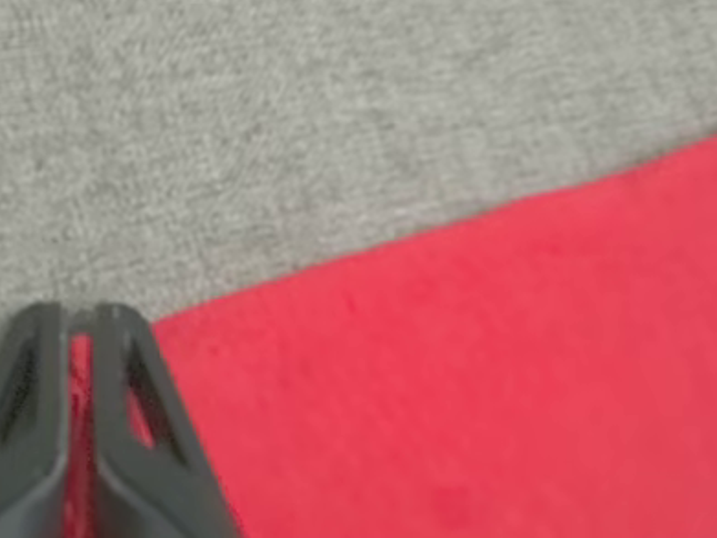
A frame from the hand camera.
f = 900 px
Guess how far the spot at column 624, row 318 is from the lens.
14.4 cm

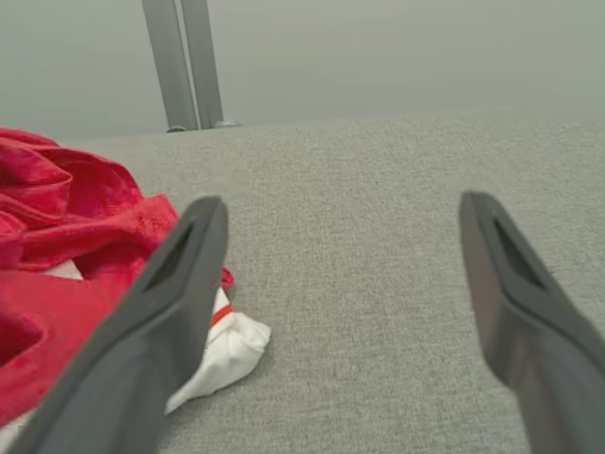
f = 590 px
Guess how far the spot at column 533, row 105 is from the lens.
77.7 cm

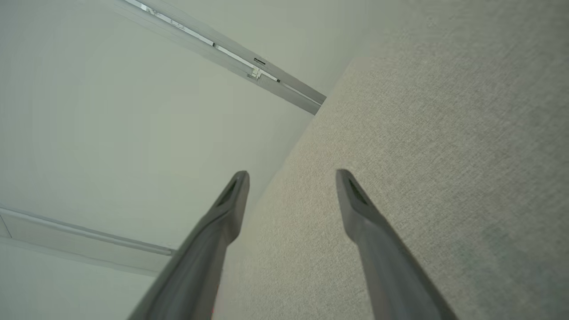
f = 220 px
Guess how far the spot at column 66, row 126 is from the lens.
69.4 cm

